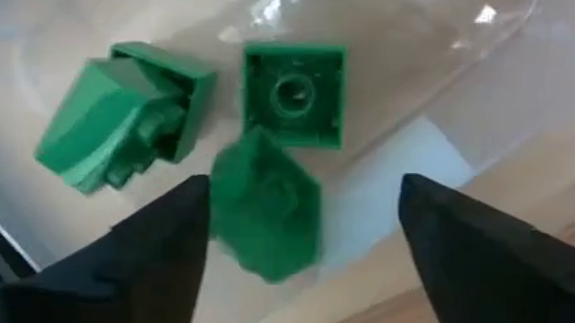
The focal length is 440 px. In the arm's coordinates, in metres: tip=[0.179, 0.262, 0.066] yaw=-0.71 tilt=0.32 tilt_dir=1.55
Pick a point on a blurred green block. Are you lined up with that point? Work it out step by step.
Blurred green block: pixel (263, 209)
Spot straight below the gripper: (324, 154)
Offset right in the image ≈ -0.014 m
Offset up in the image ≈ -0.008 m
Image right, in the arm's axes = (cos(yaw), sin(yaw)) = (cos(-0.71), sin(-0.71)) = (0.758, -0.652)
Image up, in the arm's axes = (-sin(yaw), cos(yaw)) = (0.652, 0.758)
Move = offset right × image right + offset up × image up = -0.014 × (0.758, -0.652) + (-0.008) × (0.652, 0.758) = (-0.016, 0.003) m
Goal = tip + move = (0.179, 0.262) + (-0.016, 0.003) = (0.163, 0.265) m
Length of the move = √((-0.016)² + 0.003²) = 0.016 m
Lined up (within 0.02 m)? 0.016 < 0.02, so yes
